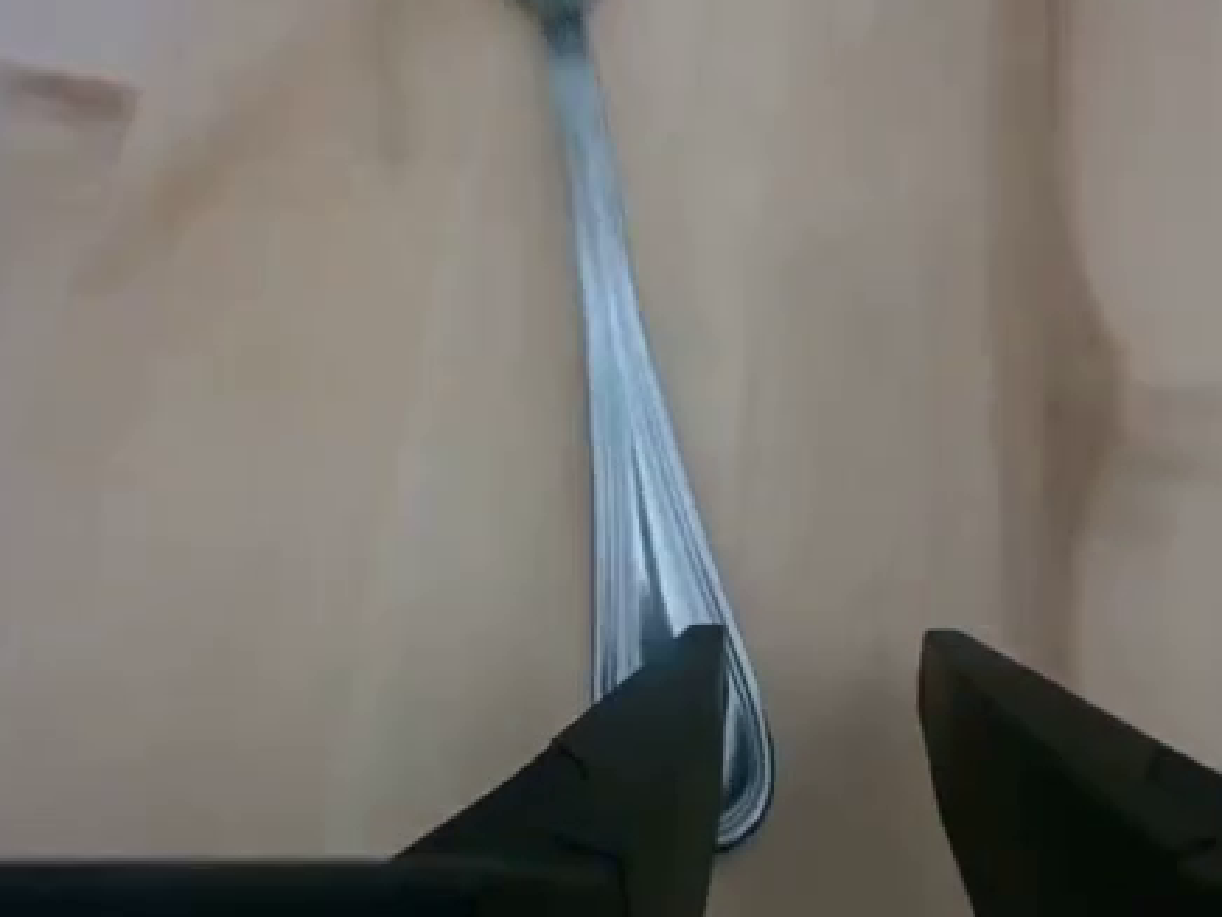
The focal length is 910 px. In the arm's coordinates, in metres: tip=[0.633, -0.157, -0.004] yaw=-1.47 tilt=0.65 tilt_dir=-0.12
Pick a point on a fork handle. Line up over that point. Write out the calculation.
Fork handle: pixel (646, 531)
Going straight down, the gripper lands at: (802, 671)
Gap right in the picture ≈ -0.021 m
Gap up in the picture ≈ 0.018 m
Picture right, in the arm's axes = (cos(yaw), sin(yaw)) = (cos(-1.47), sin(-1.47)) = (0.101, -0.995)
Picture up, in the arm's axes = (-sin(yaw), cos(yaw)) = (0.995, 0.101)
Move = gap right × picture right + gap up × picture up = -0.021 × (0.101, -0.995) + 0.018 × (0.995, 0.101) = (0.016, 0.023) m
Goal = tip + move = (0.633, -0.157) + (0.016, 0.023) = (0.649, -0.134) m
Distance to move = √(0.016² + 0.023²) = 0.028 m
Lined up already (within 0.02 m)? 0.028 ≥ 0.02, so no
